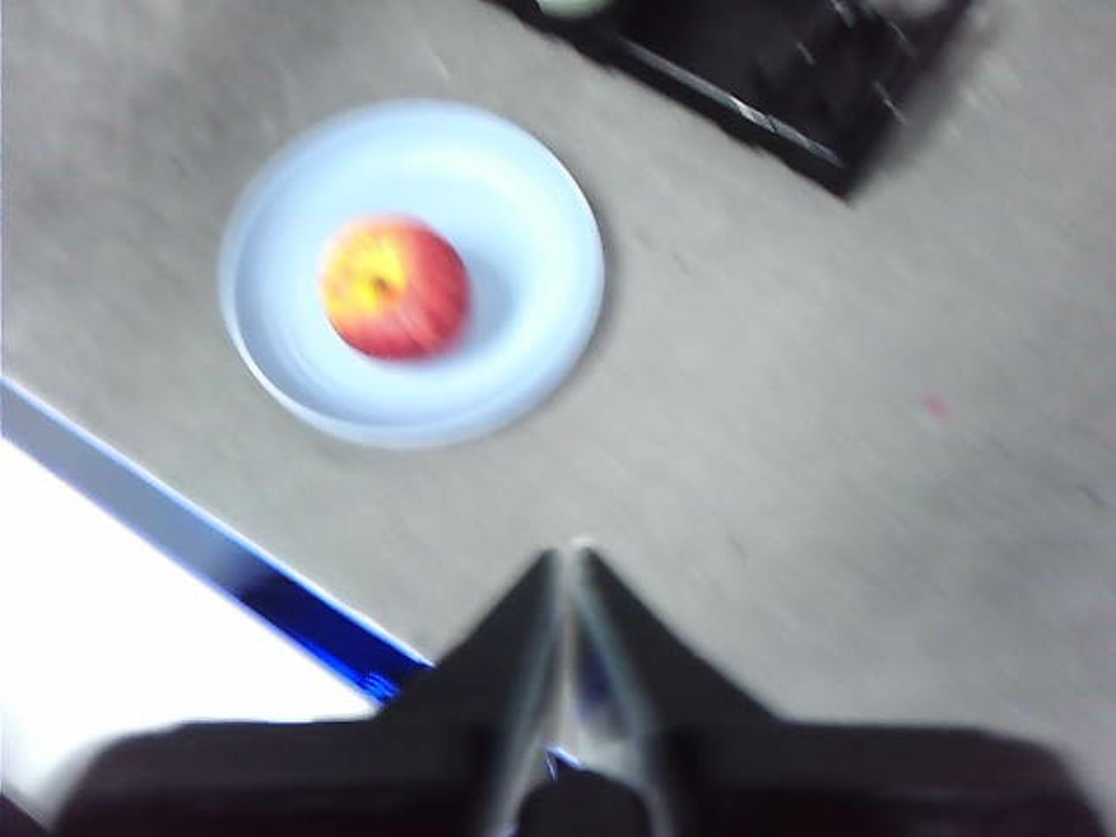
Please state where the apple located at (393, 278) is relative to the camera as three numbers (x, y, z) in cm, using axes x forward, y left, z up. (37.0, 8.4, 6.5)
